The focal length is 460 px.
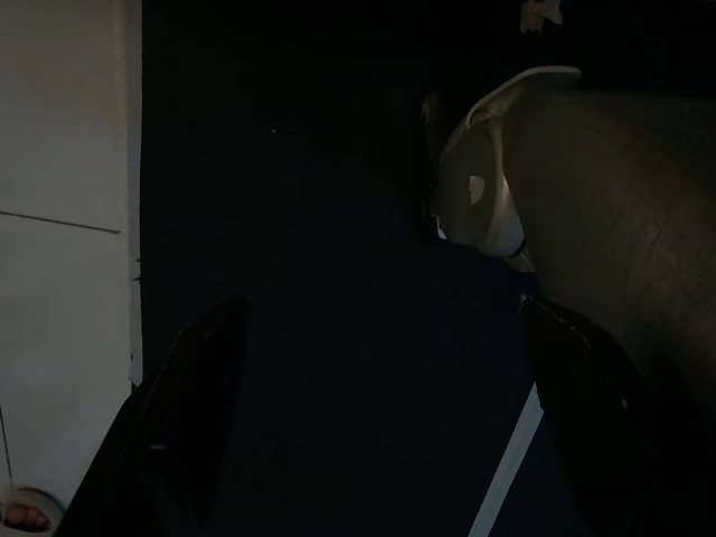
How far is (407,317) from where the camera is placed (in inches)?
26.67

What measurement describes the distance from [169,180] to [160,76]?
0.128 meters

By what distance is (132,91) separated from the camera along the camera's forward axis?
1.842 feet

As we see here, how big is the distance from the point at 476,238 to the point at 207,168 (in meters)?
0.444

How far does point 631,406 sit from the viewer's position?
6.9cm

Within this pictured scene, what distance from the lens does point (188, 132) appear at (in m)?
0.574

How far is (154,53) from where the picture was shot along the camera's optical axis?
0.542 meters

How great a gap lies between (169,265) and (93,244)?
10.9 cm

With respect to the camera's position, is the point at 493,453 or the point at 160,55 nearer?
the point at 160,55

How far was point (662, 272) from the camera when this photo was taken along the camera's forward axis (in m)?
0.100

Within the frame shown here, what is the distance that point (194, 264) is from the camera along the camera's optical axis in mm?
646

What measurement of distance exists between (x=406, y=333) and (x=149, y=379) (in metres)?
0.627

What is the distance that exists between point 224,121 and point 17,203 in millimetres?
314

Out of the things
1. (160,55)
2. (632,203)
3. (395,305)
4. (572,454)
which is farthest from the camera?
(395,305)

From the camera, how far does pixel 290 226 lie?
0.625 meters

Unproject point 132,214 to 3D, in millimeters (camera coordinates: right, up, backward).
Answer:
(-313, 69, -622)

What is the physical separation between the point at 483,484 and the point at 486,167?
0.742 meters

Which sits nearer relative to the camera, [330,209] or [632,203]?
[632,203]

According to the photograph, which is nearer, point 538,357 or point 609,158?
point 538,357

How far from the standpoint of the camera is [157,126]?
574 mm

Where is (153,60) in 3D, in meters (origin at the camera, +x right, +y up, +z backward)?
(-0.249, 0.246, -0.546)

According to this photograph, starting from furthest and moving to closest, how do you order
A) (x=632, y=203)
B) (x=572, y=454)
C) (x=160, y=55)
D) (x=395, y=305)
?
(x=395, y=305), (x=160, y=55), (x=632, y=203), (x=572, y=454)

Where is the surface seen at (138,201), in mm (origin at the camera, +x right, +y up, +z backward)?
(-302, 85, -616)
